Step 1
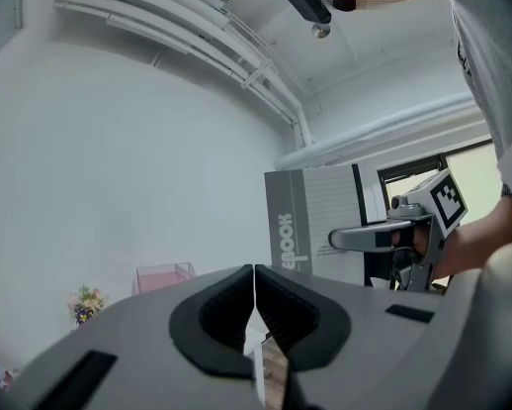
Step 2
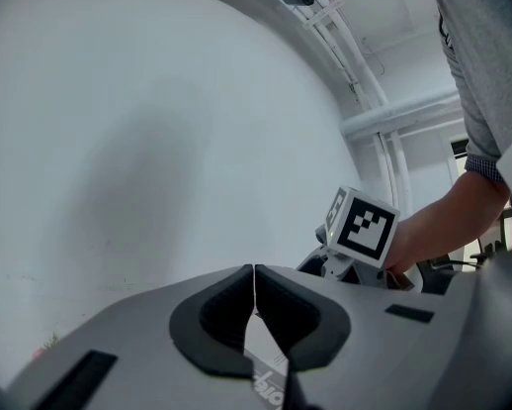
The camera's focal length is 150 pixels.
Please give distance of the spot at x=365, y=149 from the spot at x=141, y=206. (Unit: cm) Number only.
186.9
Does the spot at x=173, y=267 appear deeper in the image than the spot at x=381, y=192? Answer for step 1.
No
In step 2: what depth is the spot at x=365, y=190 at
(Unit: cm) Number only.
139.3
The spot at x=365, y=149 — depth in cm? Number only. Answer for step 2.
133.0
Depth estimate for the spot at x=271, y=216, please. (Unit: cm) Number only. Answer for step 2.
52.9
